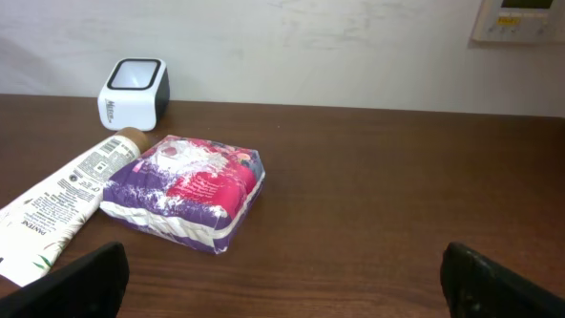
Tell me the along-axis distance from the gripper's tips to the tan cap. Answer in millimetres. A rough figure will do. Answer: 301 mm.
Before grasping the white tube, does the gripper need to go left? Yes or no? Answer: Yes.
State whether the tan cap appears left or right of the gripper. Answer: Left.
